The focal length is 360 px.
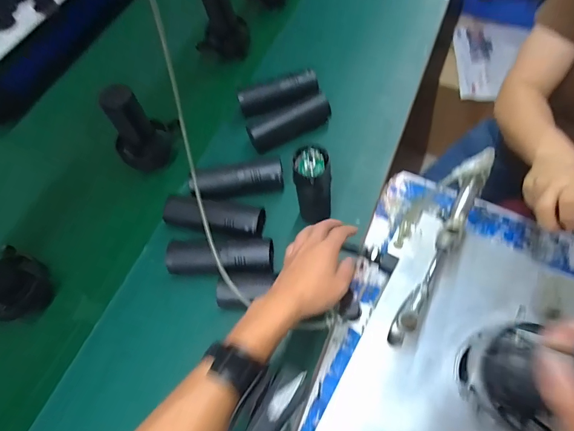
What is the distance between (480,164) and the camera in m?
0.406

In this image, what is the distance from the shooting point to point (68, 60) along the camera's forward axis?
3.203 feet

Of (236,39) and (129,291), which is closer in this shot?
(129,291)

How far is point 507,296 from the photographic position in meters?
0.412

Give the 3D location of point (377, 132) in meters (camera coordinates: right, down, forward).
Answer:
(0.178, -0.160, 0.694)

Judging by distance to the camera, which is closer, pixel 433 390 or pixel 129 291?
pixel 433 390

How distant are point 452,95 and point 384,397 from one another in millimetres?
1131

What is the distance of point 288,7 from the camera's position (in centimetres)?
95.9

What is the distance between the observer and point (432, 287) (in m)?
0.426

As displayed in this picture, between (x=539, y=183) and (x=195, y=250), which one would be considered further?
(x=195, y=250)

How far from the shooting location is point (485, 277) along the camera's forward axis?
0.426 m

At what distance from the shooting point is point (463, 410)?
0.366 meters

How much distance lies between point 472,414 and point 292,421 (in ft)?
0.823

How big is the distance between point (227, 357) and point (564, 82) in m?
0.670

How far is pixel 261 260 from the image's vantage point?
0.574m

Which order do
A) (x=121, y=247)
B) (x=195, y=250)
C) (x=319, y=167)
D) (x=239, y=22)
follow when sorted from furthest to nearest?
(x=239, y=22)
(x=121, y=247)
(x=195, y=250)
(x=319, y=167)

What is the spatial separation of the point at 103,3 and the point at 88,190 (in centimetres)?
56.2

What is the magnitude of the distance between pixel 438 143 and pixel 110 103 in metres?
1.067

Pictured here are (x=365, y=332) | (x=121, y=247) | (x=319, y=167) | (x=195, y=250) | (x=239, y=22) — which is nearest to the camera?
(x=365, y=332)

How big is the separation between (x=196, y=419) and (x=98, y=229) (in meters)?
0.558

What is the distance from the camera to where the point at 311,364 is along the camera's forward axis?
0.533 m

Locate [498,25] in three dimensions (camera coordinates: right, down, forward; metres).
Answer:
(0.834, -0.749, 1.363)

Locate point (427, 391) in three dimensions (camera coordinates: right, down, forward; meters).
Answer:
(0.153, 0.190, 0.382)
